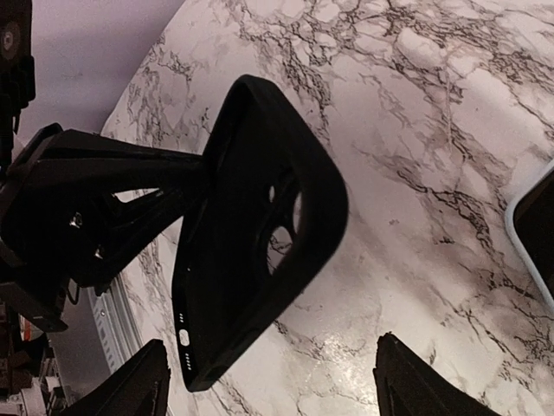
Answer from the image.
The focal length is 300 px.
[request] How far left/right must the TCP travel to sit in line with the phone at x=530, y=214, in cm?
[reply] 12.1 cm right
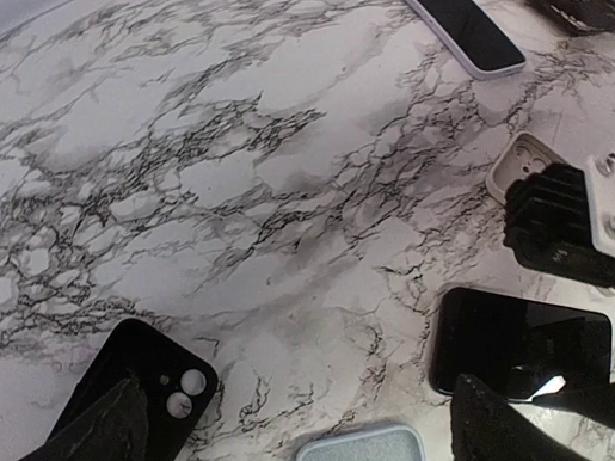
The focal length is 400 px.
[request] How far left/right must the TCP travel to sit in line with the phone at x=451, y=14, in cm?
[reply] 16.4 cm right
